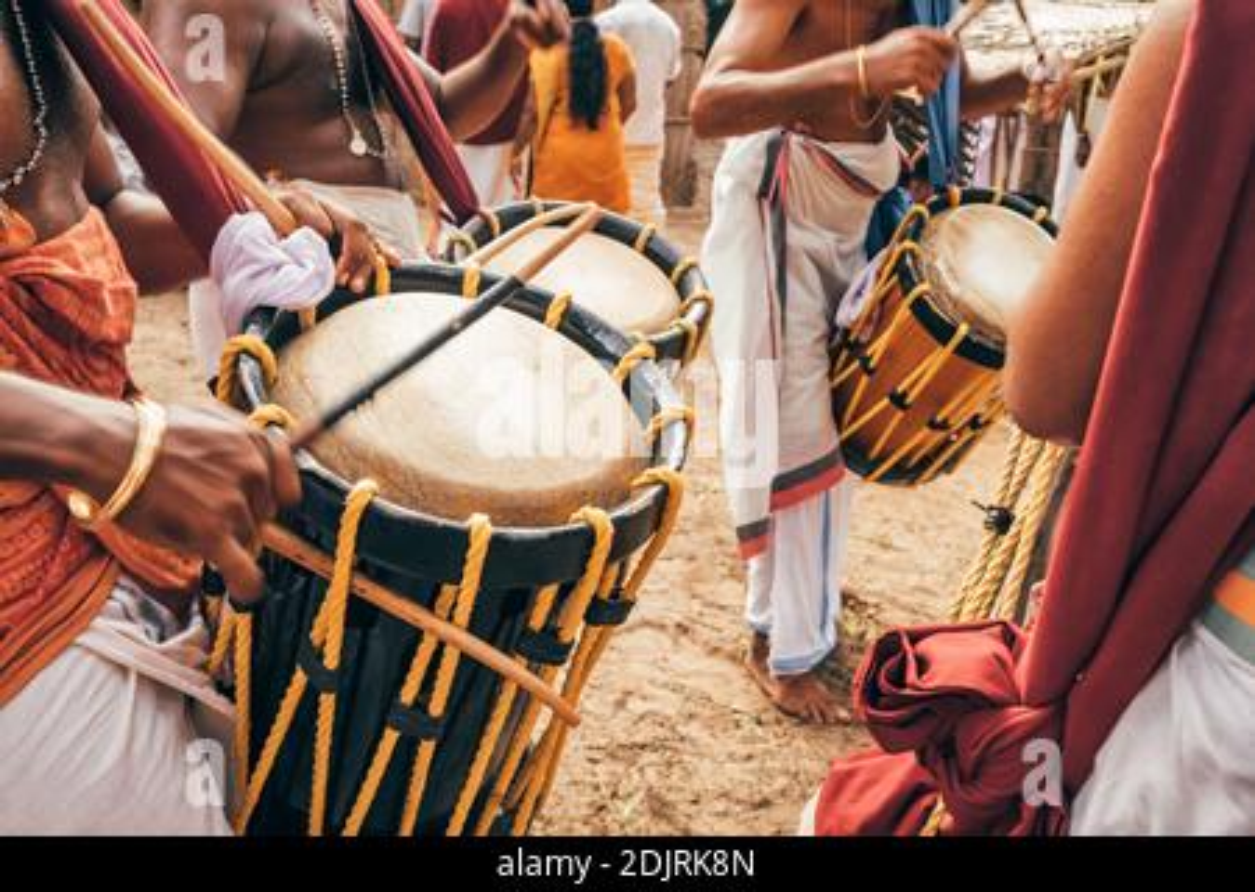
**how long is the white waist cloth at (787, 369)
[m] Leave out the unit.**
0.93

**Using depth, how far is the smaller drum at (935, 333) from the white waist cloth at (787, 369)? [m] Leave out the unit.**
0.35

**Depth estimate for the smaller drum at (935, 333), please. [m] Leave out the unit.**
2.78

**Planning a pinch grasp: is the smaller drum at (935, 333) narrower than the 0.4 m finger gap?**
Yes.

